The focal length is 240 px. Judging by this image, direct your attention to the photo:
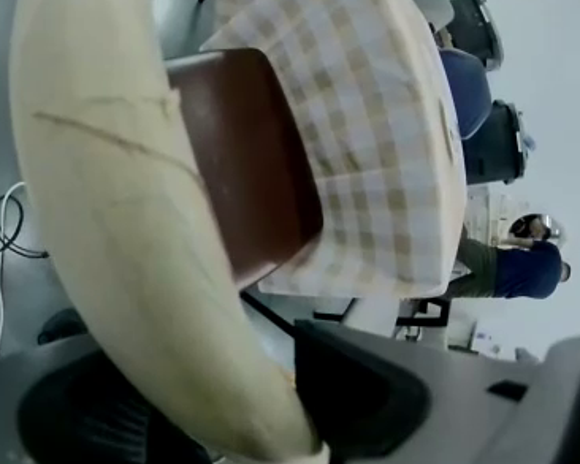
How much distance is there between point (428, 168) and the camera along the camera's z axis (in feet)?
1.045

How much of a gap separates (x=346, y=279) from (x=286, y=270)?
0.443 feet

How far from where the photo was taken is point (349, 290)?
460 mm

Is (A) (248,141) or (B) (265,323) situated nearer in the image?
(A) (248,141)

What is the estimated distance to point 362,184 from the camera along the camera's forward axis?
0.392 m

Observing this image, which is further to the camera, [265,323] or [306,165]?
[265,323]

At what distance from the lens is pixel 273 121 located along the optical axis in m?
0.398

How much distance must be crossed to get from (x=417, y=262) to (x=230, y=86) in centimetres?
40.8

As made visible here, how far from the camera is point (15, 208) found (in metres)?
0.331

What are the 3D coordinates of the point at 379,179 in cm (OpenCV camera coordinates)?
(14.0, -7.8, 36.9)

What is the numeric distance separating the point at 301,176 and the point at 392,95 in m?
0.209

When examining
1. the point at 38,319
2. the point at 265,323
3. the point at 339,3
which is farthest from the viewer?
the point at 265,323

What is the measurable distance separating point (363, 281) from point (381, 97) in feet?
1.006

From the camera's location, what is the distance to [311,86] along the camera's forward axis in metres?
0.369

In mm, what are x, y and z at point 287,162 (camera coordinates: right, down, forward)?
(-2, -125, 425)

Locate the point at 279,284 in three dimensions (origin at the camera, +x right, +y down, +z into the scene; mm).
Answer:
(-21, 118, 540)

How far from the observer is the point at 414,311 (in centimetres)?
282.2

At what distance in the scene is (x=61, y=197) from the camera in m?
0.043

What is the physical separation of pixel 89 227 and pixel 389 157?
37.5 centimetres

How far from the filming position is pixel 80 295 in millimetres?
49

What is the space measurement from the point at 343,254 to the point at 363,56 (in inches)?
13.66

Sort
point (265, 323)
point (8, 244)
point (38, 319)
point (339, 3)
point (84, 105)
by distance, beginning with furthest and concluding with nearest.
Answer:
point (265, 323)
point (38, 319)
point (8, 244)
point (339, 3)
point (84, 105)
